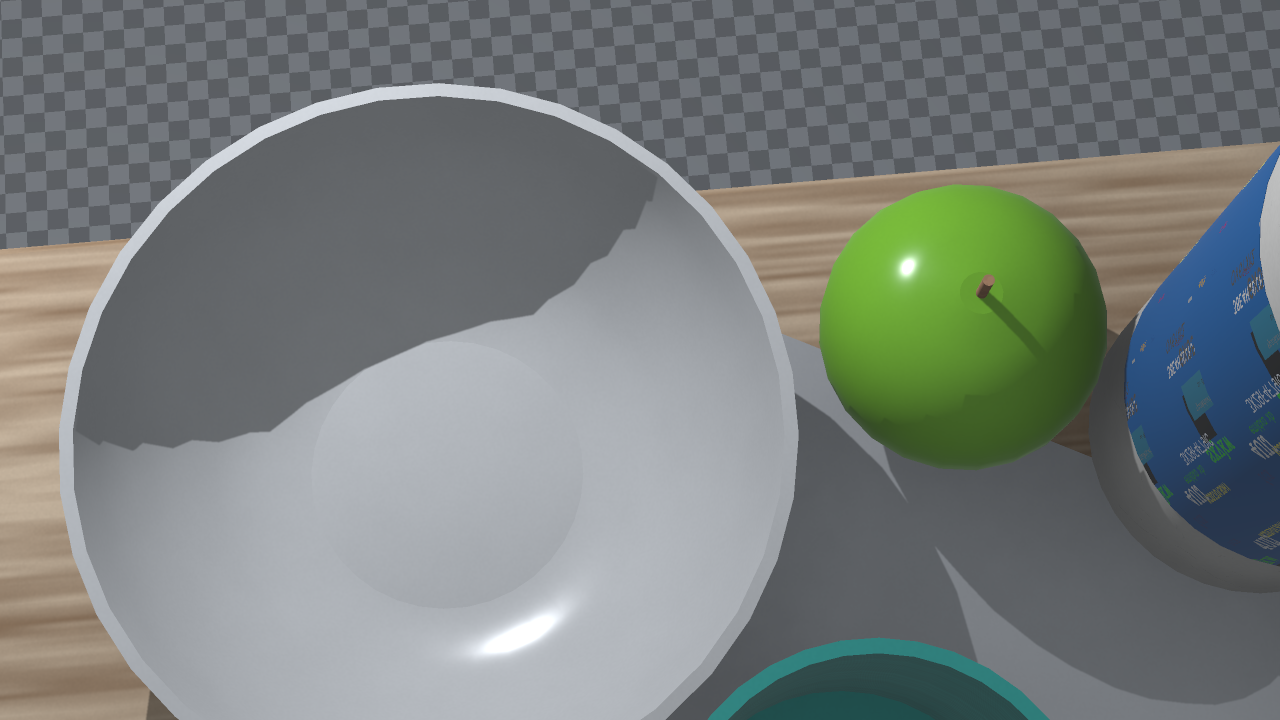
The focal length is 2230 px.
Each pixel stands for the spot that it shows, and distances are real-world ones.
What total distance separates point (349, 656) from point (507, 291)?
0.09 metres

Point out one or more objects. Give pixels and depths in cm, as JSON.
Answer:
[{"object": "bowl", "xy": [428, 423], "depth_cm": 52.3}]

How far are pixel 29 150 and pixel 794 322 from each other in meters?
1.07

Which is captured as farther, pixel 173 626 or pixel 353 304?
pixel 353 304

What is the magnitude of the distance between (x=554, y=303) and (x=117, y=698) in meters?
0.14

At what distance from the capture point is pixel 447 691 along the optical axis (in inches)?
19.71

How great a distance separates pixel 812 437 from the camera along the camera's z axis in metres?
0.53

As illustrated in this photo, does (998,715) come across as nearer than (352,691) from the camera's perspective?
Yes

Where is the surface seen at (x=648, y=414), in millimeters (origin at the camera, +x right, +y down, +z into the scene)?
(2, 13, 517)

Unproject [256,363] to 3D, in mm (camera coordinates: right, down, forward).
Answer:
(-89, 1, 519)

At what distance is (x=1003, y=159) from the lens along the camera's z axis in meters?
1.50

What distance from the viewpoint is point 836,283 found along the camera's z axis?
493mm

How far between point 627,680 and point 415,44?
3.547 feet

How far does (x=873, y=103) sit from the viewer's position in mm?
1508

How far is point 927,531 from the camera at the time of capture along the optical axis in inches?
20.52

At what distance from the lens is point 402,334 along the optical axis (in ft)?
1.73

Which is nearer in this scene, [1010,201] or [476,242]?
[1010,201]

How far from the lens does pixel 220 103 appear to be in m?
1.51
